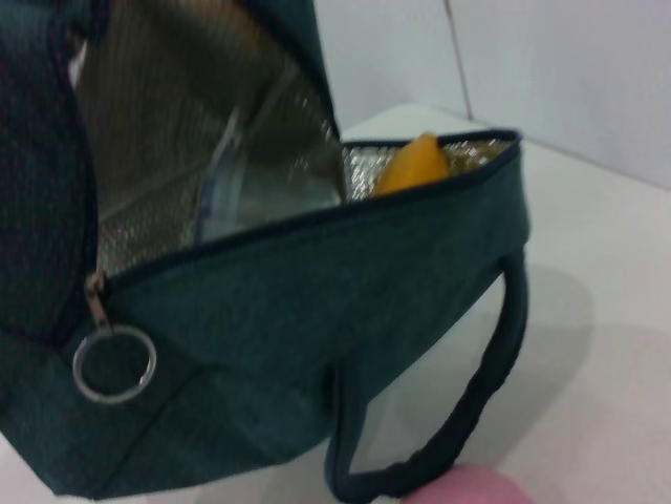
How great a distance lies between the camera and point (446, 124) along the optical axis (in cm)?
65.3

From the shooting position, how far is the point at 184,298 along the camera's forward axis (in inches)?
8.91

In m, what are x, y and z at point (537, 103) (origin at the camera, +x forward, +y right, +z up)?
(0.531, 0.162, 0.125)

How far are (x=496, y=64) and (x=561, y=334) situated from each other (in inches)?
10.50

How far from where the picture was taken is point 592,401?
0.339m

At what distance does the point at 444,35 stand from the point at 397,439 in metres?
0.387

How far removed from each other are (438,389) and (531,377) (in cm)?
5.2

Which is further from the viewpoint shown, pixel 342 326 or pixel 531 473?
pixel 531 473

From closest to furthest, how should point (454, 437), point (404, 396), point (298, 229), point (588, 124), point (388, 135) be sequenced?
point (298, 229)
point (454, 437)
point (404, 396)
point (588, 124)
point (388, 135)

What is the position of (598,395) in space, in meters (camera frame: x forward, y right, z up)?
(0.341, 0.136, -0.075)

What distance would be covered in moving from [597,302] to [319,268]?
0.239 metres

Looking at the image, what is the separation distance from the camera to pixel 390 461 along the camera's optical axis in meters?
0.341

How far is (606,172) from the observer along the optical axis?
1.657ft

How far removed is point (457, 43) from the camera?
57.7 centimetres

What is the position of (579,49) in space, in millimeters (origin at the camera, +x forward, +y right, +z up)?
(463, 171, 148)

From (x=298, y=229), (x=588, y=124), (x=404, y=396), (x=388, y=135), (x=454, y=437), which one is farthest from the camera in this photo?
(x=388, y=135)

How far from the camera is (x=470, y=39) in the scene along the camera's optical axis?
0.559 metres

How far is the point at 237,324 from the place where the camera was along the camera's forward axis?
0.757 feet

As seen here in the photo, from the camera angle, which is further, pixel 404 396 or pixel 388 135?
pixel 388 135

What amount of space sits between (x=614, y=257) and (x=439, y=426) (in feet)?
0.573

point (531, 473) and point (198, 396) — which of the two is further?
point (531, 473)

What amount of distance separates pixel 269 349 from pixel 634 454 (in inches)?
7.55

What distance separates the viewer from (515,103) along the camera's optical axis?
0.554 m
